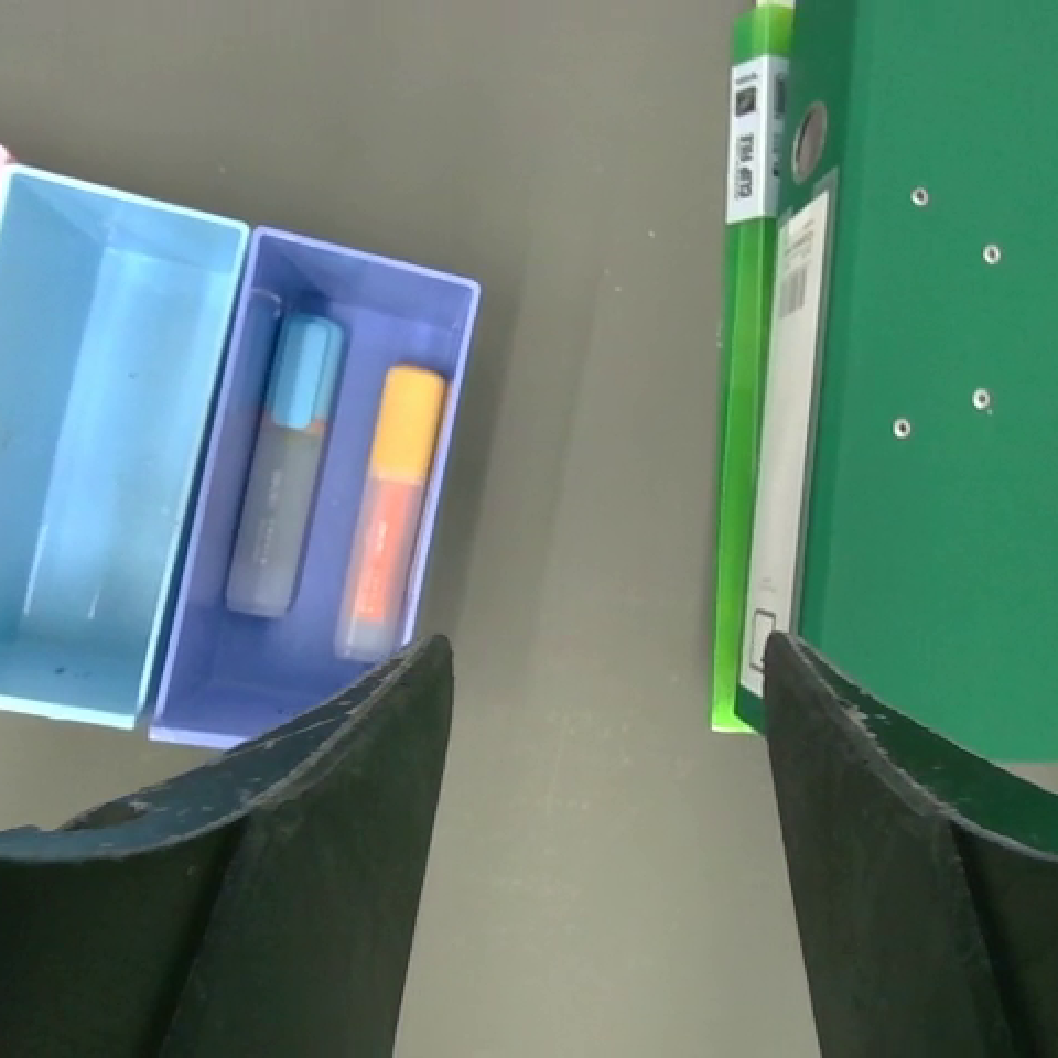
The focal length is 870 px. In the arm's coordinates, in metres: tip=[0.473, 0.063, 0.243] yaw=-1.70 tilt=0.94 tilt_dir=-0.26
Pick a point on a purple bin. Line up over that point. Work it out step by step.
Purple bin: pixel (239, 673)
Going straight down, the gripper lands at: (521, 612)
Offset right in the image ~ -0.112 m
Offset up in the image ~ -0.024 m
Image right, in the arm's axes = (cos(yaw), sin(yaw)) = (cos(-1.70), sin(-1.70)) = (-0.129, -0.992)
Image up, in the arm's axes = (-sin(yaw), cos(yaw)) = (0.992, -0.129)
Move = offset right * image right + offset up * image up = -0.112 * (-0.129, -0.992) + (-0.024) * (0.992, -0.129) = (-0.009, 0.114) m
Goal = tip + move = (0.473, 0.063) + (-0.009, 0.114) = (0.464, 0.177) m
Distance to move = sqrt((-0.009)**2 + 0.114**2) = 0.114 m
Lined up already (within 0.02 m)? 0.114 >= 0.02, so no
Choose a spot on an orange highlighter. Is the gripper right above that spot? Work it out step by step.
Orange highlighter: pixel (411, 408)
Going straight down, the gripper lands at: (521, 612)
Offset right in the image ~ -0.046 m
Offset up in the image ~ 0.081 m
Image right, in the arm's axes = (cos(yaw), sin(yaw)) = (cos(-1.70), sin(-1.70)) = (-0.129, -0.992)
Image up, in the arm's axes = (-sin(yaw), cos(yaw)) = (0.992, -0.129)
Move = offset right * image right + offset up * image up = -0.046 * (-0.129, -0.992) + 0.081 * (0.992, -0.129) = (0.086, 0.035) m
Goal = tip + move = (0.473, 0.063) + (0.086, 0.035) = (0.559, 0.098) m
Distance to move = sqrt(0.086**2 + 0.035**2) = 0.093 m
Lined up (within 0.02 m)? 0.093 >= 0.02, so no
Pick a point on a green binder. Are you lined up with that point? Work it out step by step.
Green binder: pixel (1052, 446)
Going straight down, the gripper lands at: (521, 612)
Offset right in the image ~ 0.188 m
Offset up in the image ~ 0.064 m
Image right, in the arm's axes = (cos(yaw), sin(yaw)) = (cos(-1.70), sin(-1.70)) = (-0.129, -0.992)
Image up, in the arm's axes = (-sin(yaw), cos(yaw)) = (0.992, -0.129)
Move = offset right * image right + offset up * image up = 0.188 * (-0.129, -0.992) + 0.064 * (0.992, -0.129) = (0.039, -0.195) m
Goal = tip + move = (0.473, 0.063) + (0.039, -0.195) = (0.512, -0.132) m
Distance to move = sqrt(0.039**2 + (-0.195)**2) = 0.199 m
Lined up (within 0.02 m)? 0.199 >= 0.02, so no
